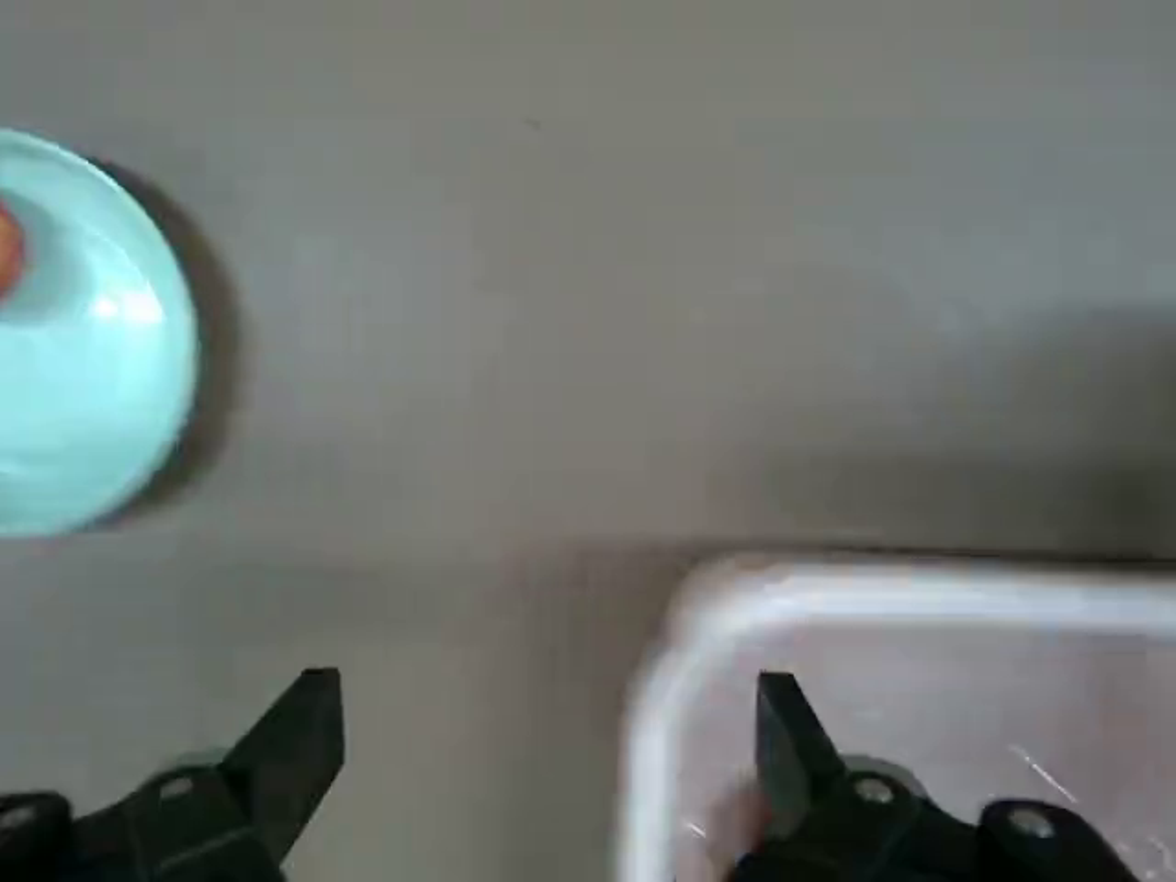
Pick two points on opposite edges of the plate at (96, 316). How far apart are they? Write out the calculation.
Real size: about 17.5 cm
Opposite edges: (99, 169), (99, 517)
Apparent size = 517 - 169 = 348 px
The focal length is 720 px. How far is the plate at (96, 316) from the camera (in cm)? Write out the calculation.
Depth = focal length * real size / apparent size = 720 * 17.5 / 348 = 36.2 cm
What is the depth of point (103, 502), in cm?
36.9
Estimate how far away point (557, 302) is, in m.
0.368
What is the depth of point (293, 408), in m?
0.378
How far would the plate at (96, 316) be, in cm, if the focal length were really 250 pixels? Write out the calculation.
Depth = focal length * real size / apparent size = 250 * 17.5 / 348 = 12.6 cm
